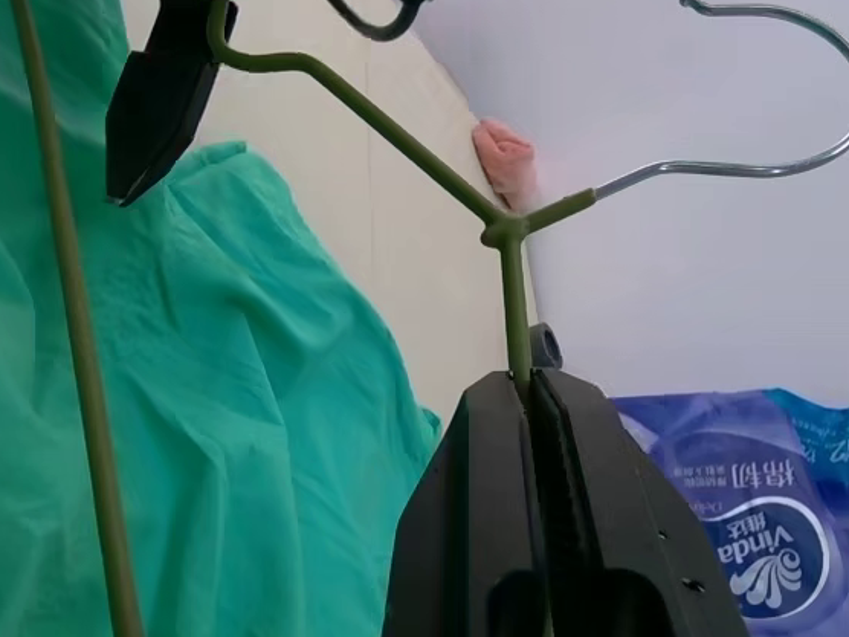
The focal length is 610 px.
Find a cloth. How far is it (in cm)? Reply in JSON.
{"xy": [504, 155], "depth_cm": 77.5}
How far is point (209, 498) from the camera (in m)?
0.223
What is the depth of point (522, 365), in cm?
9.7
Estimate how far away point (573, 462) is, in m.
0.072
